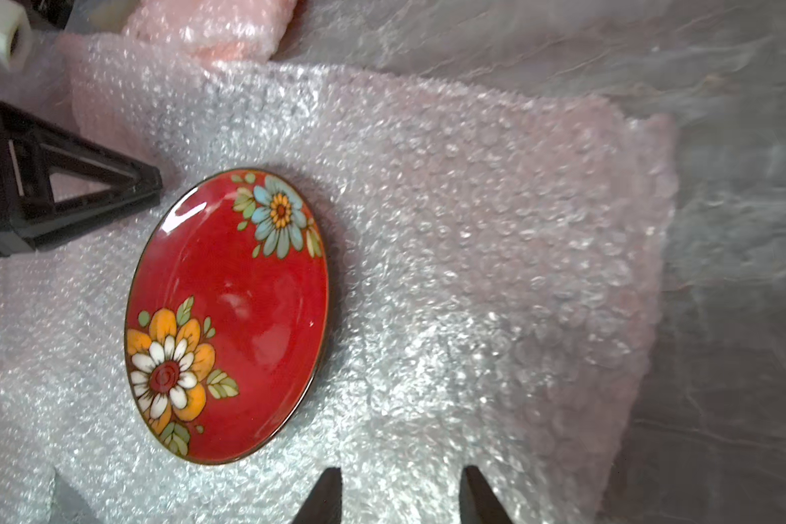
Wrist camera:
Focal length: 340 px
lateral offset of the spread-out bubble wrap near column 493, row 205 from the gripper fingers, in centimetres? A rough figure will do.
5 to the right

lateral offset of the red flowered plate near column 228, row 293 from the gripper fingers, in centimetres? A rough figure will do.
11 to the left

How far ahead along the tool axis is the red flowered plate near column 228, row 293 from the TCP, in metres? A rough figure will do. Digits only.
0.13

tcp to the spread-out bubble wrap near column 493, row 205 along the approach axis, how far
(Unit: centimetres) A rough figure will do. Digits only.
10

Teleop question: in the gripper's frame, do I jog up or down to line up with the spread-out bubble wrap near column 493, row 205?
up

